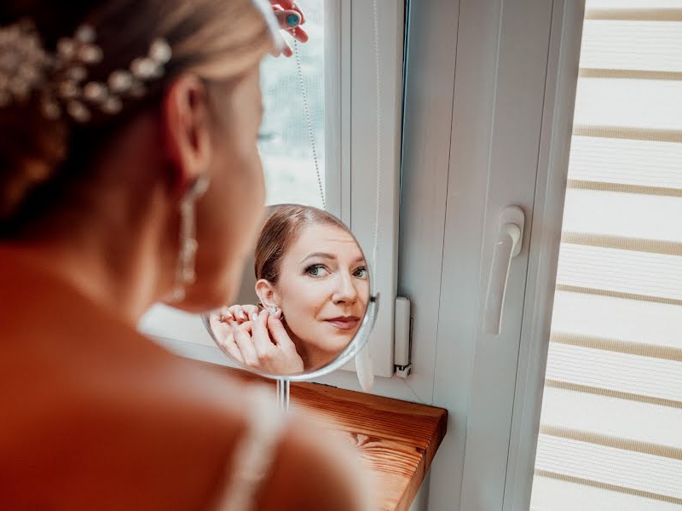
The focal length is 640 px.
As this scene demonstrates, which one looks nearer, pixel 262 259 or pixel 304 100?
pixel 262 259

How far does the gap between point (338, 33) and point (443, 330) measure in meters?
0.44

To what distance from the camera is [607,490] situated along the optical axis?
3.00 feet

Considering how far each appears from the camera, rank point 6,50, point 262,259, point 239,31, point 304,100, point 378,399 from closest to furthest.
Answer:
point 6,50 → point 239,31 → point 262,259 → point 304,100 → point 378,399

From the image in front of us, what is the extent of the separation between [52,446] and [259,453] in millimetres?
103

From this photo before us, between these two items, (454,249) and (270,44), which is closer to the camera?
(270,44)

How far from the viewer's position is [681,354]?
824 millimetres

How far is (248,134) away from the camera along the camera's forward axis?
15.5 inches

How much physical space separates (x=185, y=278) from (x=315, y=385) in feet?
2.12

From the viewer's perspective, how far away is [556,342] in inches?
34.3

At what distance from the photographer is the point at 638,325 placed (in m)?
0.83

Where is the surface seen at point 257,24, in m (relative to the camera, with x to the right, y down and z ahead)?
(-0.05, -0.14, 0.39)

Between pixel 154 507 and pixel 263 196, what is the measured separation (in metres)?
0.20

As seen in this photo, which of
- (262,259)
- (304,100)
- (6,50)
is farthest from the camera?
(304,100)

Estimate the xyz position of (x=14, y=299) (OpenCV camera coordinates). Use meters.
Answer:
(-0.17, 0.02, 0.33)

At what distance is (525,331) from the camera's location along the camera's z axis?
0.88 meters

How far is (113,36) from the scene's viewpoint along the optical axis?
327mm

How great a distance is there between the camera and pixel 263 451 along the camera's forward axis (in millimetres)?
341

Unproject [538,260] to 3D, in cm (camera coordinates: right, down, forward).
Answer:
(26, 1, 84)

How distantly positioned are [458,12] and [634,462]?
65 cm

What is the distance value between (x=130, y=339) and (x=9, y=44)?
0.16 metres

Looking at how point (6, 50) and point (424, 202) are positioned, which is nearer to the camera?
point (6, 50)

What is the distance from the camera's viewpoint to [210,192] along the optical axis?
1.23 ft
